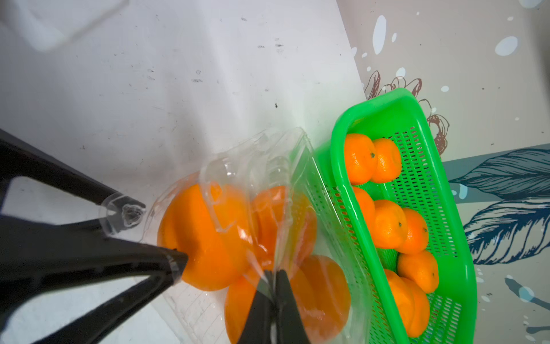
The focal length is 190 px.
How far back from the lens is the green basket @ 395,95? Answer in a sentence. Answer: The picture puts the green basket @ 395,95 at a depth of 0.285 m.
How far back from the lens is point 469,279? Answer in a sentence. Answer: The picture puts point 469,279 at a depth of 0.345 m.
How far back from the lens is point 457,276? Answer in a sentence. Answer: The picture puts point 457,276 at a depth of 0.355 m.
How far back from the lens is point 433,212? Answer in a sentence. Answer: The picture puts point 433,212 at a depth of 0.364 m.
